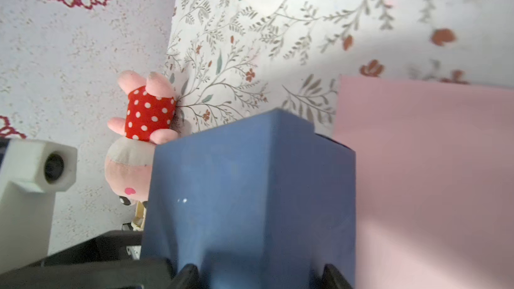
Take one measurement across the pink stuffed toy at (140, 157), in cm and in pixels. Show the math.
Actual span ≈ 17.8 cm
Opposite edges: (137, 200), (146, 79)
Apparent span = √((146 − 137)² + (200 − 79)²) = 121 px
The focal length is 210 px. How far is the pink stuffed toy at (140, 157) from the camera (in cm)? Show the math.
Distance from the camera = focal length × actual span / apparent span = 210 × 17.8 / 121 = 30.9 cm
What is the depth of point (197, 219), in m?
0.109
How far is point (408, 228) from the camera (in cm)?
12.6
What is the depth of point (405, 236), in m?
0.127
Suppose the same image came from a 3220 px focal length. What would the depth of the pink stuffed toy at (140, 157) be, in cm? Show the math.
Distance from the camera = focal length × actual span / apparent span = 3220 × 17.8 / 121 = 473.7 cm
